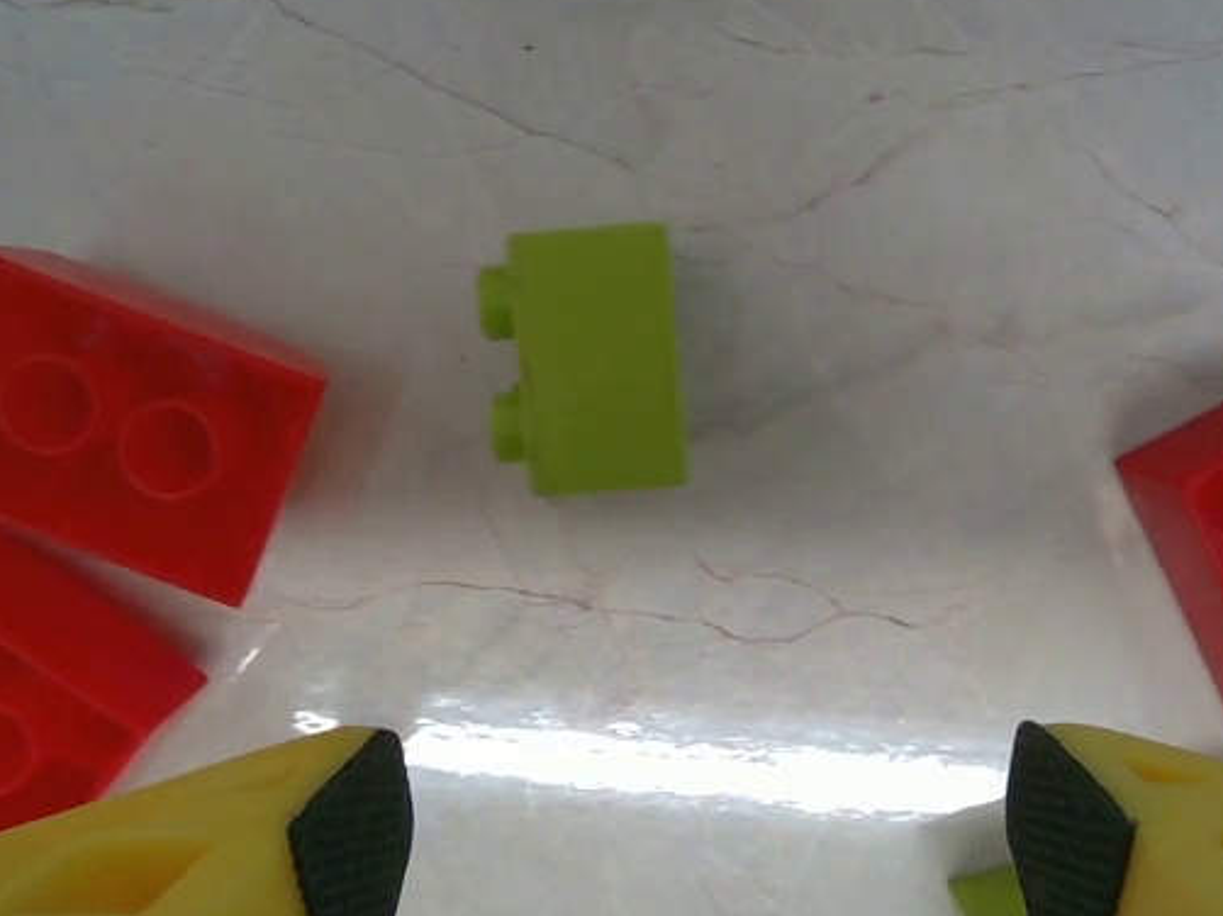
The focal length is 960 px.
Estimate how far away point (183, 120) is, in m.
0.137
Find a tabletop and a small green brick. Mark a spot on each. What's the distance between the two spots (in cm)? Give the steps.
Tabletop: pixel (958, 120), depth ≈ 14.4 cm
Small green brick: pixel (588, 359), depth ≈ 11.3 cm
Difference in the image plane ≈ 6.4 cm
Depth difference = 14.4 - 11.3 = 3.1 cm
Distance = sqrt(difference in the image plane^2 + depth difference^2) = sqrt(6.4^2 + 3.1^2) = 7.1 cm
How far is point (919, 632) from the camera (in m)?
0.152
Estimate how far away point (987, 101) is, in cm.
14.4
